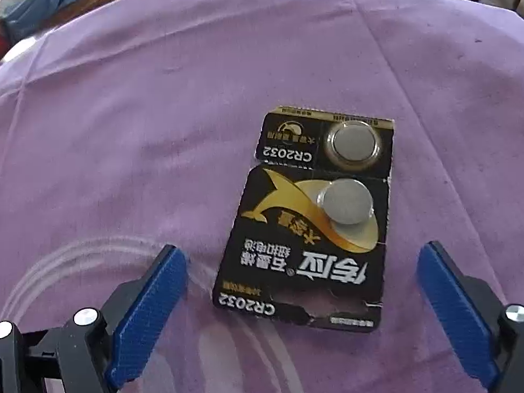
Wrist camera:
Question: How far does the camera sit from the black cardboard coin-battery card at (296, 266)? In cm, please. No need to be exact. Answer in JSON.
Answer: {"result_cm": 11}

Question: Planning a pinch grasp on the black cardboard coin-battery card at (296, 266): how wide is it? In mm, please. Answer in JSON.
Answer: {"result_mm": 57}

